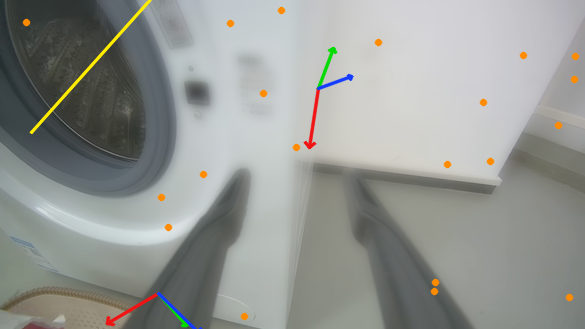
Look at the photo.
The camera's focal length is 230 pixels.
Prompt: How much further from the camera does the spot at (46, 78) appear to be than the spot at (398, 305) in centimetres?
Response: 39.0 cm

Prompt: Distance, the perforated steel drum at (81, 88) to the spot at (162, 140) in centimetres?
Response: 46.6 cm

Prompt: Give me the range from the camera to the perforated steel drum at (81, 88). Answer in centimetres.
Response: 52.6 cm

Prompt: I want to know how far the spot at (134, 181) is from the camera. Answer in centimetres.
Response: 30.1 cm

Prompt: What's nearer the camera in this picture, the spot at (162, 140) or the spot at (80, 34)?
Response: the spot at (162, 140)

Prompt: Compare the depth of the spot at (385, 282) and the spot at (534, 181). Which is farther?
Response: the spot at (534, 181)

